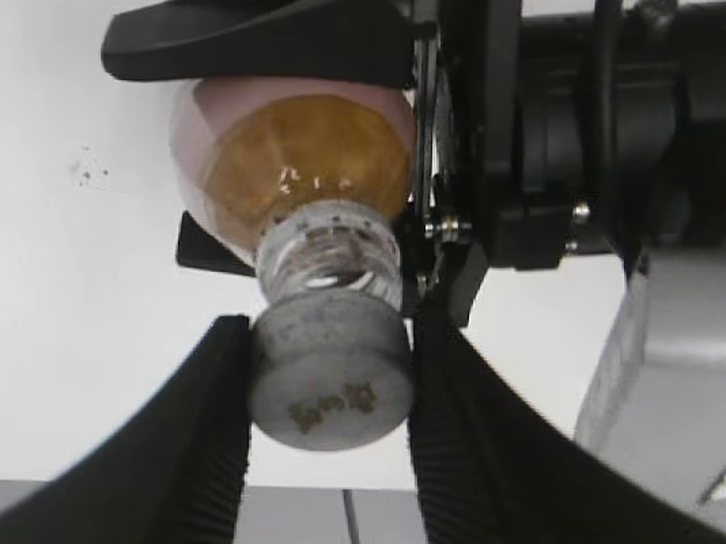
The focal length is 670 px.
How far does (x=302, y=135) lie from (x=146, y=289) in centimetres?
28.1

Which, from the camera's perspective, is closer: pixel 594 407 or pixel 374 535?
pixel 594 407

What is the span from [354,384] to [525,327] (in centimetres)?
39.1

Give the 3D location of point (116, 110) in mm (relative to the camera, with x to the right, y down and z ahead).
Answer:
(-121, -79, 320)

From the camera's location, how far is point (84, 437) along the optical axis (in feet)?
1.56

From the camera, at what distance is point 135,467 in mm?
76

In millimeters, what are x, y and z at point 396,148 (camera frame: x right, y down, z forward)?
(8, -29, 156)

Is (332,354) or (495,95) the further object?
(495,95)

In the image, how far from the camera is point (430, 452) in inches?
4.11

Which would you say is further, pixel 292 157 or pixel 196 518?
pixel 292 157

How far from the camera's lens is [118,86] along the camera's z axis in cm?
31.2

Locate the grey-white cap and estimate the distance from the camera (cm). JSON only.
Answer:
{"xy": [331, 365], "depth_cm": 10.4}

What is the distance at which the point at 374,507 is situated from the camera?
59.8 centimetres

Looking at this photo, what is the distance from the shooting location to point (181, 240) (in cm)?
20.0

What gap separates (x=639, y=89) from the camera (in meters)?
0.14

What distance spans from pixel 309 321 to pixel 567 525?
2.04 inches

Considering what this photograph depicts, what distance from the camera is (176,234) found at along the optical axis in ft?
1.23

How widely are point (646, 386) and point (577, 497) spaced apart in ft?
0.16
